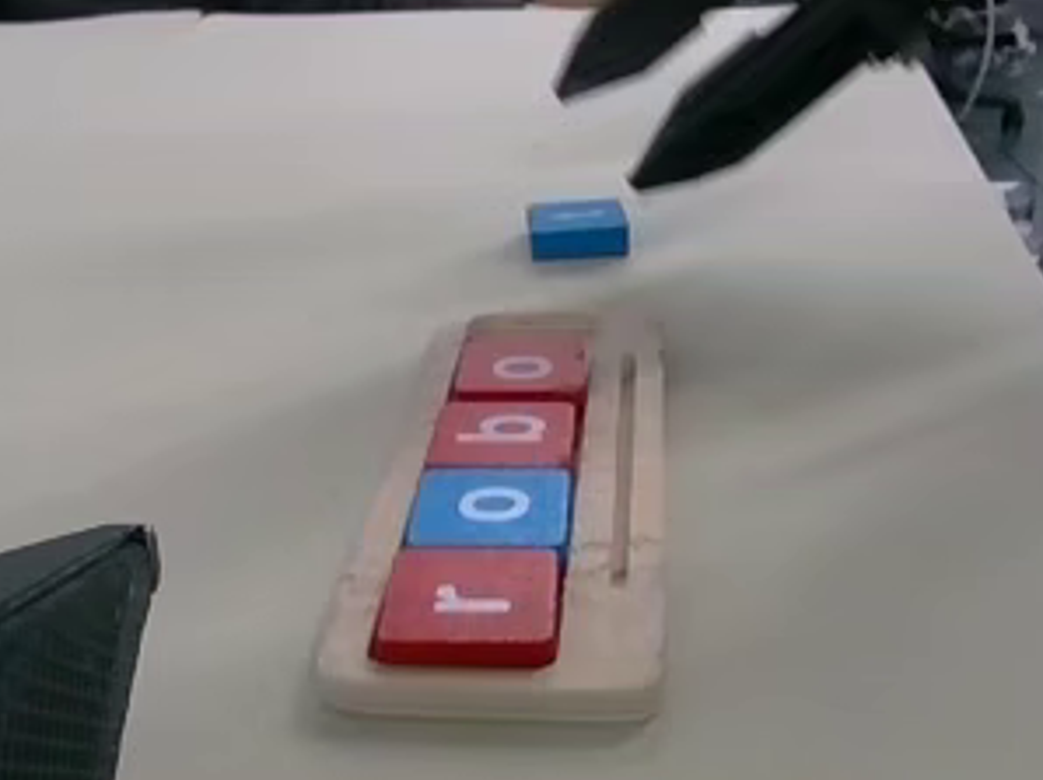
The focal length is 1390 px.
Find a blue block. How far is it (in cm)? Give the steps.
Pixel: (467, 508)
Edges: (414, 508), (568, 508)
Size in the image = 568 - 414 = 154 px
Actual size ≈ 3.0 cm
Depth = focal length · actual size / size in the image = 1390 · 3.0 / 154 = 27.1 cm
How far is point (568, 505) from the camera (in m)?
0.274
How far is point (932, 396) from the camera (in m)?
0.341
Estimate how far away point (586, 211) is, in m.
0.426
